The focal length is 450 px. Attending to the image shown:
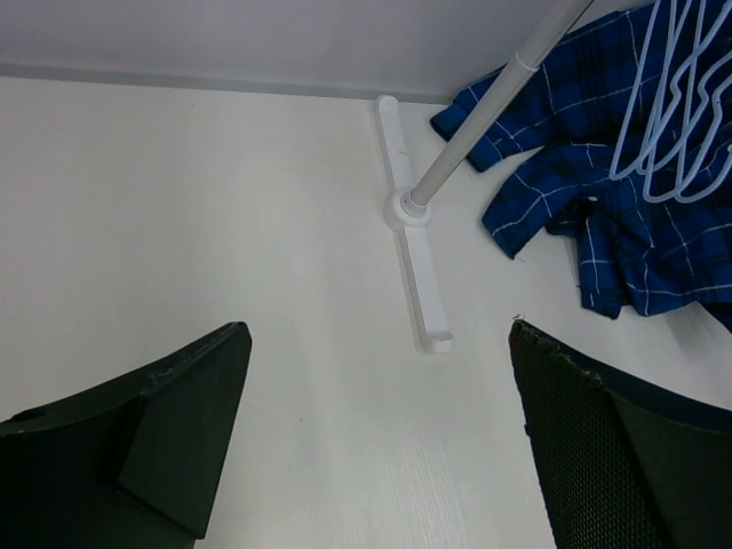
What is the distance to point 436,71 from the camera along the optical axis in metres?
0.678

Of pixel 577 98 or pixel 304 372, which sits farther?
pixel 577 98

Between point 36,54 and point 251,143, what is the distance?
26.4cm

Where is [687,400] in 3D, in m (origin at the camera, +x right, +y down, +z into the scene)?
(0.059, 0.023, 0.082)

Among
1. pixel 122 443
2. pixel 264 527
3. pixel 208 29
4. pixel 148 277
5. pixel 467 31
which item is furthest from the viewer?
pixel 467 31

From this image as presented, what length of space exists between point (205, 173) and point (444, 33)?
1.240ft

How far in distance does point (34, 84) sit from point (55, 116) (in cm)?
5.1

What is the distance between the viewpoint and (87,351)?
410 millimetres

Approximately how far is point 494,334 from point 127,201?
450 mm

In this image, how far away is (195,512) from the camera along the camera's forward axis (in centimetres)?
10.7

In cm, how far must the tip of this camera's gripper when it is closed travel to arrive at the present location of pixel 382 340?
35.8

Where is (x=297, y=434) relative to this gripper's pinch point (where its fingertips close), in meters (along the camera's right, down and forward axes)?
(-0.073, 0.136, 0.285)

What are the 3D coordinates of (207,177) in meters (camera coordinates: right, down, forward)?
(-0.193, -0.114, 0.524)

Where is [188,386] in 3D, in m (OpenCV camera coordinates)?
(-0.043, 0.026, 0.103)

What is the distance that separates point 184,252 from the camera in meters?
0.478

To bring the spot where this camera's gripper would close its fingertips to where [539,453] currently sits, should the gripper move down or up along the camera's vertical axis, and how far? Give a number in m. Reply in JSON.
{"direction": "down", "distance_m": 0.029}

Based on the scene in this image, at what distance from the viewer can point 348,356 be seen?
0.483 metres

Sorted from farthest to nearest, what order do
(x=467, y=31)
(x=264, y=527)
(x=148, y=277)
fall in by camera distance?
(x=467, y=31) > (x=148, y=277) > (x=264, y=527)

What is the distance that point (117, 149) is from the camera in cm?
50.4

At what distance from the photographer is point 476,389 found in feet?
1.679

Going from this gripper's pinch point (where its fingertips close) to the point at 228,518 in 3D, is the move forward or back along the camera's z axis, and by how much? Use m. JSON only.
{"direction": "forward", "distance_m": 0.239}

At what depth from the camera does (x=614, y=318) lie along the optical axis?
619 millimetres

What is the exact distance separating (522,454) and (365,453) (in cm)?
18.2

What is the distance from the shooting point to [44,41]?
0.511 meters

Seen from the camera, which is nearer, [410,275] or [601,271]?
[410,275]

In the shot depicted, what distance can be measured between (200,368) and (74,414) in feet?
0.123

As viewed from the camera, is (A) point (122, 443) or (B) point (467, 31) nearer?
(A) point (122, 443)
